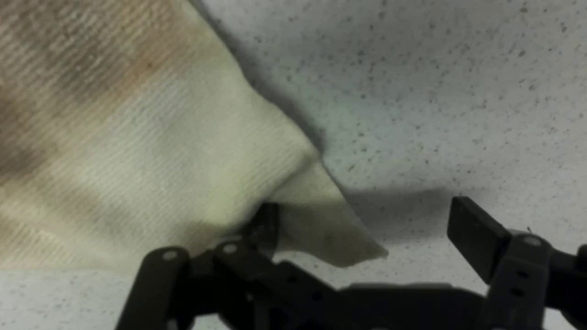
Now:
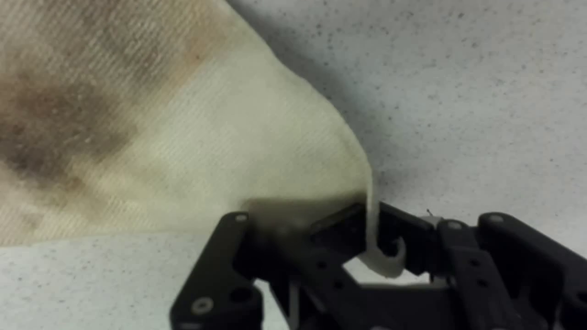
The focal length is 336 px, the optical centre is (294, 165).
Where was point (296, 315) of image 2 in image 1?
on the gripper
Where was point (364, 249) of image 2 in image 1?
on the gripper
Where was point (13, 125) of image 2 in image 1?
out of view
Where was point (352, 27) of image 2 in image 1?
[401, 59]
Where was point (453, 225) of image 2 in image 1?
on the gripper
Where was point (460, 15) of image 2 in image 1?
[524, 55]
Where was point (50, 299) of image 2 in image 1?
out of view
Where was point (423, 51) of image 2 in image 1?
[476, 92]
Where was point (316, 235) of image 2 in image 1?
on the gripper
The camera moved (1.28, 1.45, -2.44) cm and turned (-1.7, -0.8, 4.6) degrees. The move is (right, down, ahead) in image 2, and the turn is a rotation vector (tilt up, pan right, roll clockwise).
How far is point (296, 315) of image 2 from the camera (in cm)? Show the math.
Same point in image 1: it moves with the camera, so can't triangulate
Depth ≈ 10.5 cm
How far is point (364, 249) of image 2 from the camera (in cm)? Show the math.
Same point in image 1: it moves with the camera, so can't triangulate
Depth ≈ 10.2 cm
